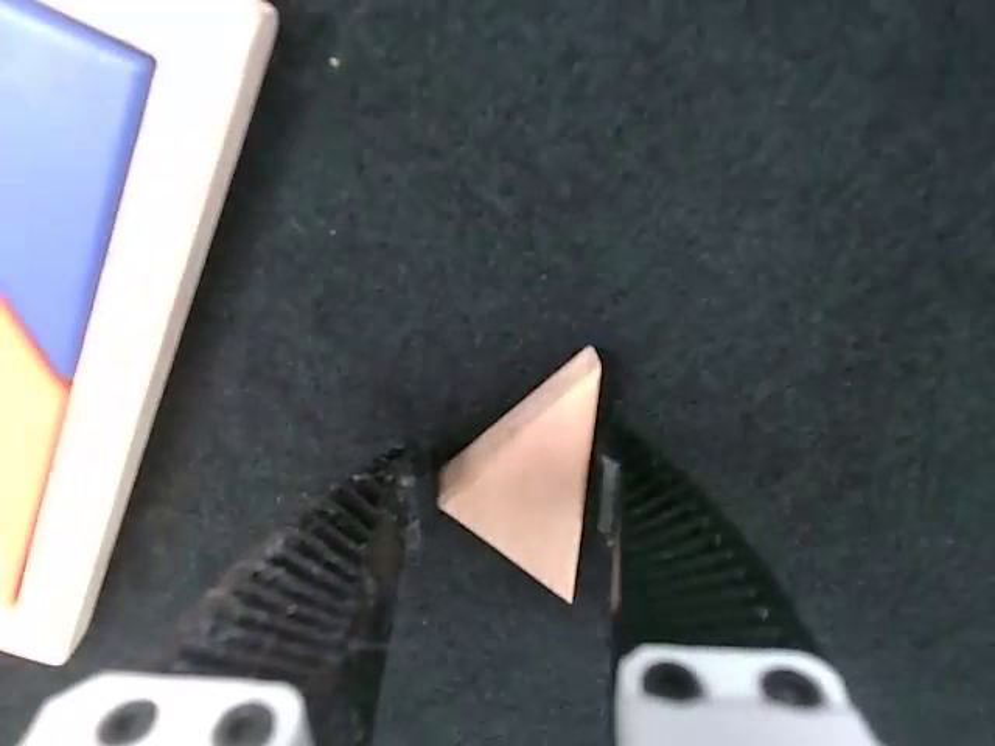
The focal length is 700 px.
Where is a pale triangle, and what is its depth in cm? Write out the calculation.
Location: (530, 495)
Edges: (453, 458), (586, 475)
Size in the image = sqrt((586 - 453)**2 + (475 - 458)**2) = 134 px
Actual size ~ 2.4 cm
Distance from the camera = focal length * actual size / size in the image = 700 * 2.4 / 134 = 12.5 cm
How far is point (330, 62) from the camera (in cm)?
10.2
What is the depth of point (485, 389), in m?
0.124
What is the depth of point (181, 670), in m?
0.081
